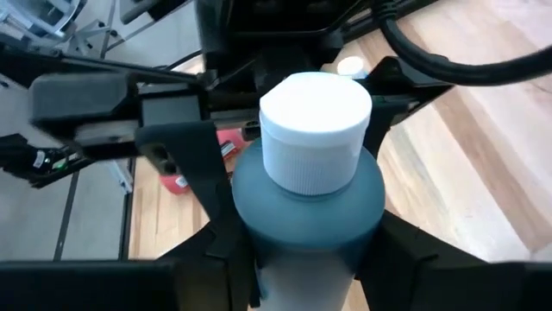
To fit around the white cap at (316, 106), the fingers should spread 2.5 cm.
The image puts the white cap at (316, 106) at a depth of 6.8 cm.
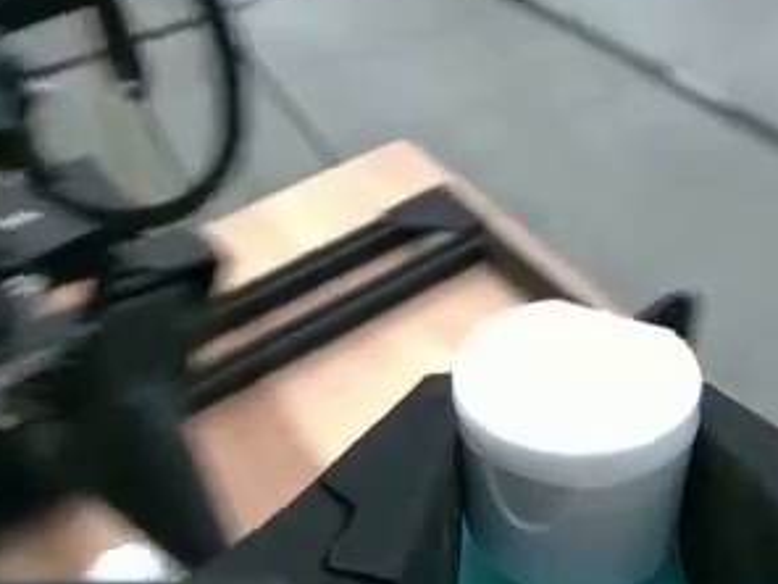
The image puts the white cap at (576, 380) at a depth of 9.2 cm.
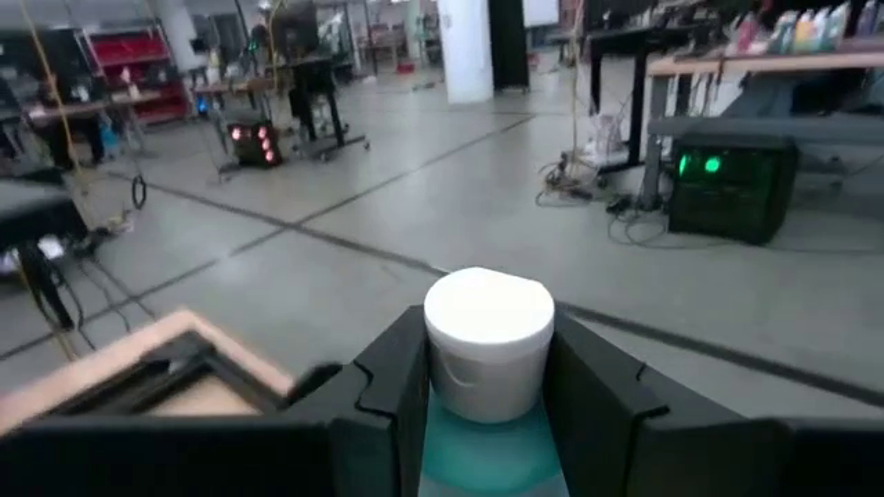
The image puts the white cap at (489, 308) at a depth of 9.2 cm.
